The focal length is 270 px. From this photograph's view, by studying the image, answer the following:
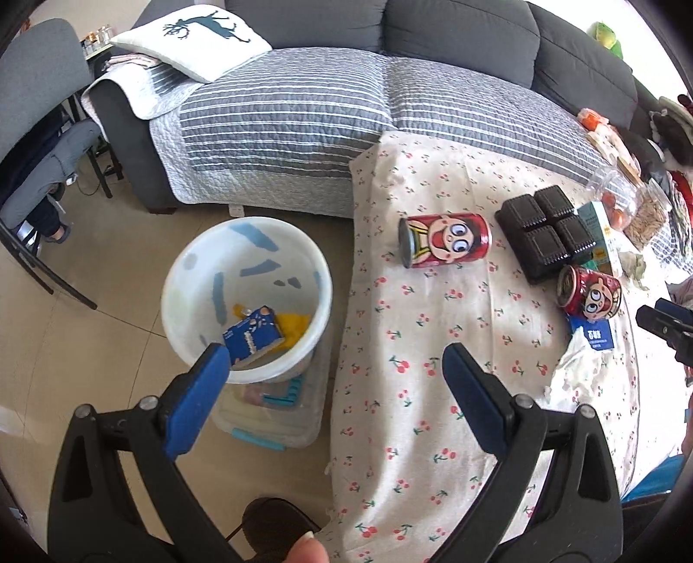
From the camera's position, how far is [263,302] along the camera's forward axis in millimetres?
434

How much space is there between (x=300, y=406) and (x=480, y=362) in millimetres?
270

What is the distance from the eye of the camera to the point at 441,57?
1.976 feet

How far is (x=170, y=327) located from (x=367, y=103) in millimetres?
459

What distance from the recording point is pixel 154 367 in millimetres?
496

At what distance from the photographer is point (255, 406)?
36.1 centimetres

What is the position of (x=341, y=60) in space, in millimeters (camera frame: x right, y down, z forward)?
(15, -552, 533)

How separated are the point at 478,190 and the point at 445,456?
334 millimetres

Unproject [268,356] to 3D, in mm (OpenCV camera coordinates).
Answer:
(-96, 120, 360)

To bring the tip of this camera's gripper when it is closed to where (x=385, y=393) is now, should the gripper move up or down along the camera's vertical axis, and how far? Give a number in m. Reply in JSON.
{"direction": "down", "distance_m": 0.063}

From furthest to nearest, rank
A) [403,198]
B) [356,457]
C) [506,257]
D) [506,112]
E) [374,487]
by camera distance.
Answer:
[506,112] > [403,198] > [506,257] > [356,457] > [374,487]

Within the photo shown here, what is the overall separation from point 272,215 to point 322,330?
0.513 metres

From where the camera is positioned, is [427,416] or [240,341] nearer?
[427,416]

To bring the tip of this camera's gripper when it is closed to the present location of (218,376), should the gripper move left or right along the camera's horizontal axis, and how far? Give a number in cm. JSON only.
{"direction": "left", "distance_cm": 4.7}

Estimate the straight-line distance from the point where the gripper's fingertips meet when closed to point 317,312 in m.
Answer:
0.118

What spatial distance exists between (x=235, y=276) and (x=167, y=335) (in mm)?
156

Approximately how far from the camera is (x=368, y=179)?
42.0 cm

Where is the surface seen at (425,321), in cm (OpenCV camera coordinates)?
(8.3, 4.5, 23.4)

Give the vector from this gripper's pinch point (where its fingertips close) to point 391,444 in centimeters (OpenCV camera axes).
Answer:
(4.4, 9.8, 4.3)

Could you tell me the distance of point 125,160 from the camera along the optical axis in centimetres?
54.8

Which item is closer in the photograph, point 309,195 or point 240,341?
point 240,341

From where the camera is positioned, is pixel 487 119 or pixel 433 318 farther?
pixel 487 119

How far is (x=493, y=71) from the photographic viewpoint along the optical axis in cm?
58.9

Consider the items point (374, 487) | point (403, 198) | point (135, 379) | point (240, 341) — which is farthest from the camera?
point (135, 379)

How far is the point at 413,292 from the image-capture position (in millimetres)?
251

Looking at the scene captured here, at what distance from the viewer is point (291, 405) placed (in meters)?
0.365

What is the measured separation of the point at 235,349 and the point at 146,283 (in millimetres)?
474
